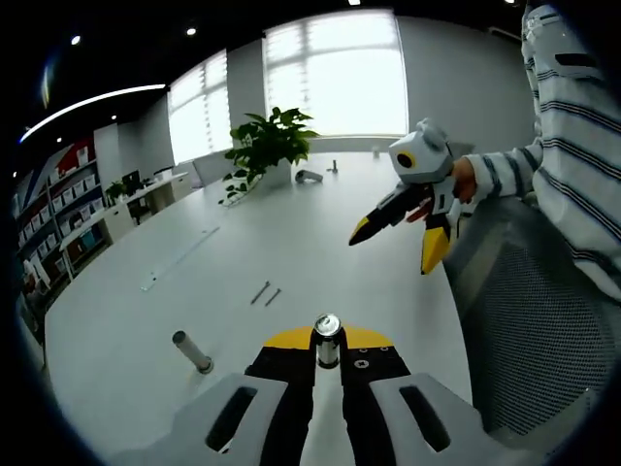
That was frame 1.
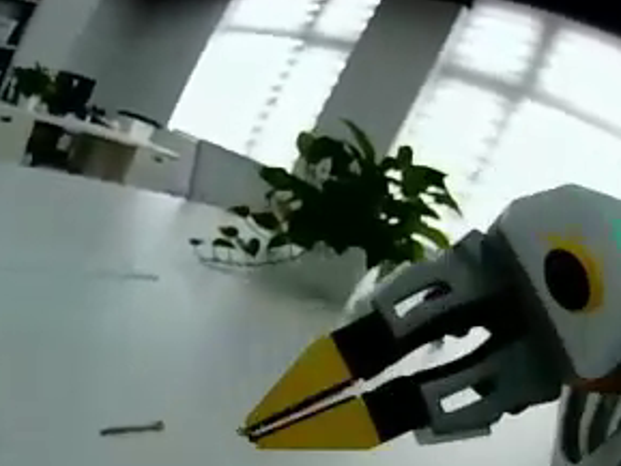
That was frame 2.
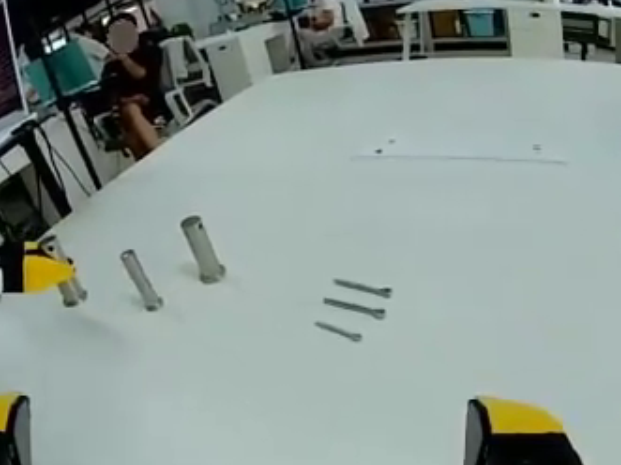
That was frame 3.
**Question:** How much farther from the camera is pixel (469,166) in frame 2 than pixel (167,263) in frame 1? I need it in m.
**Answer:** 2.20m.

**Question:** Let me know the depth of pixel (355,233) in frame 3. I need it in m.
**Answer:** Roughly 0.39m.

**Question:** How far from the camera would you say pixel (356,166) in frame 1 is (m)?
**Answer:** Roughly 1.18m.

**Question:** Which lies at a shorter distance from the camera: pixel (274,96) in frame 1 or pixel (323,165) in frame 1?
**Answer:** Pixel (323,165) in frame 1.

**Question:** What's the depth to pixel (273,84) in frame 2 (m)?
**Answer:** Roughly 3.65m.

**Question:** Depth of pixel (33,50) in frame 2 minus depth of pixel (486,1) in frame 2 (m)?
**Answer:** Roughly 1.47m.

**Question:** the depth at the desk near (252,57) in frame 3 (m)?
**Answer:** Roughly 3.43m.

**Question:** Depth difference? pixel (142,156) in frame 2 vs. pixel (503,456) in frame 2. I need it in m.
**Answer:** Roughly 2.59m.

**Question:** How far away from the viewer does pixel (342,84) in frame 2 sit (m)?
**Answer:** Roughly 3.13m.

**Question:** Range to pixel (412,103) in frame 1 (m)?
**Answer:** Roughly 1.81m.

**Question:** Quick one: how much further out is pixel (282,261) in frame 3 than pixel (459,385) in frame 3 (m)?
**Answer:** Roughly 0.15m.

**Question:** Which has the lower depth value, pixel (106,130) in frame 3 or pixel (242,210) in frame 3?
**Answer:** Pixel (242,210) in frame 3.

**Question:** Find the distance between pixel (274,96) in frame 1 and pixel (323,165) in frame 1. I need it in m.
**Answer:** Roughly 1.81m.

